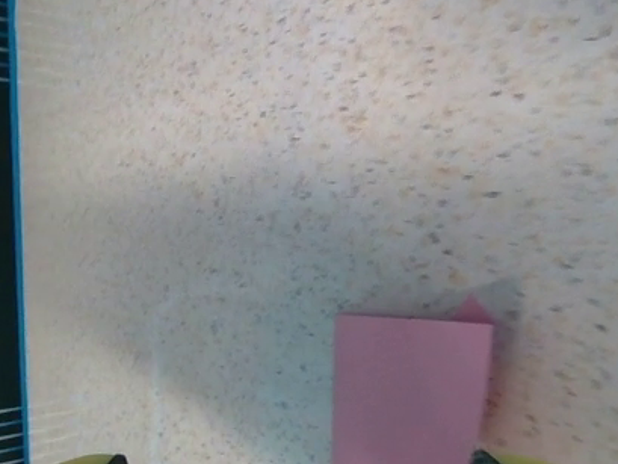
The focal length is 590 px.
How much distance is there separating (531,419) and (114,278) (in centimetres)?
35.5

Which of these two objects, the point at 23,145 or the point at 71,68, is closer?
the point at 71,68

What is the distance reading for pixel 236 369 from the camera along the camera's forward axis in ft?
1.05

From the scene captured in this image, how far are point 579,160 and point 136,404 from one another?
36.2cm

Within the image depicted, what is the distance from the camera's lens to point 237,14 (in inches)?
12.29

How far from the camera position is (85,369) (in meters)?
0.53

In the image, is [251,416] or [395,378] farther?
[251,416]

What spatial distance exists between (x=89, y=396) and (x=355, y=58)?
0.41 metres

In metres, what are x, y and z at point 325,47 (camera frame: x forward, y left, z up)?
(0.258, -0.007, 0.079)

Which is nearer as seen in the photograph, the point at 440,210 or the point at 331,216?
the point at 440,210

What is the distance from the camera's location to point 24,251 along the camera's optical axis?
27.11 inches

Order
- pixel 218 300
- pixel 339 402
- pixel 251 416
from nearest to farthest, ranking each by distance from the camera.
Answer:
pixel 339 402, pixel 251 416, pixel 218 300

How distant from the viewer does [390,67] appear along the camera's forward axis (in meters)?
0.23

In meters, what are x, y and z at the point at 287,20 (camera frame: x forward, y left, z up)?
(0.279, 0.010, 0.098)

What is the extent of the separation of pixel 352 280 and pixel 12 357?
679 mm

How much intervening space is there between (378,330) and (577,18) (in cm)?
12.8

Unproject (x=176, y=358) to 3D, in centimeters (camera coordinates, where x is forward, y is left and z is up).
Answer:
(37.9, 8.7, -8.3)

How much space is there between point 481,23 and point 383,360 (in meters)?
0.13

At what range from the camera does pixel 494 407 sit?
19.5cm

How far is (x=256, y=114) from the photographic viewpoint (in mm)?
301

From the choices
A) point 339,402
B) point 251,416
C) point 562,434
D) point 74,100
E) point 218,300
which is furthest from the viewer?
point 74,100

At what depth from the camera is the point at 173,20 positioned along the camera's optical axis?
1.214ft

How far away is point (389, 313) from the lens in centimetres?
23.1
